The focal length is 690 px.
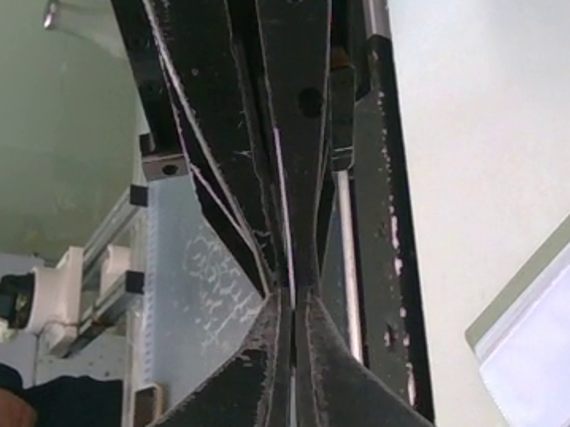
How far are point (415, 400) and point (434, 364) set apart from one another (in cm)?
2.6

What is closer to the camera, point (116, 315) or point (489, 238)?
point (489, 238)

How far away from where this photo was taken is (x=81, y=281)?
1112mm

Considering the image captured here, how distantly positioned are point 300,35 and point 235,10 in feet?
0.063

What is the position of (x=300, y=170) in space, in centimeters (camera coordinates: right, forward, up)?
(0.5, 20.2, 1.2)

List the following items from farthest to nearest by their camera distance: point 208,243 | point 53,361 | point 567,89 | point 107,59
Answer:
point 107,59, point 53,361, point 208,243, point 567,89

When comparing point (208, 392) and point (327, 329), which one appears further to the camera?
point (327, 329)

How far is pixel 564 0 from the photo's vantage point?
345 mm

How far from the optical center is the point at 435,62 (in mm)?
430

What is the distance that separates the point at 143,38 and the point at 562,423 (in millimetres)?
233

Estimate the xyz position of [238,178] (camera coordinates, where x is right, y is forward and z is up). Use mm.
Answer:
(-13, 201, 10)

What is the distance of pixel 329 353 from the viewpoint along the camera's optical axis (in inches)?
4.17

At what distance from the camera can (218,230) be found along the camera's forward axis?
0.815ft

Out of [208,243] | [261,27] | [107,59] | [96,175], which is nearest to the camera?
[261,27]

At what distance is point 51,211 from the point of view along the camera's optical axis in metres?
1.977

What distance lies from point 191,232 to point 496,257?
0.452 metres

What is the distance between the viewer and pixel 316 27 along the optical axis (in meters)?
0.189

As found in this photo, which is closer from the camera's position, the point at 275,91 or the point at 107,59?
the point at 275,91

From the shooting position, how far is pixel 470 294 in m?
0.369

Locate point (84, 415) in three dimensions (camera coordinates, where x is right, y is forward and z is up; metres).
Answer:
(-0.305, 1.043, -0.308)

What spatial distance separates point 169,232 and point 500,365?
0.554m

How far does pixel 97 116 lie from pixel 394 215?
1.337m

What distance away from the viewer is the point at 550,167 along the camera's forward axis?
33.6cm
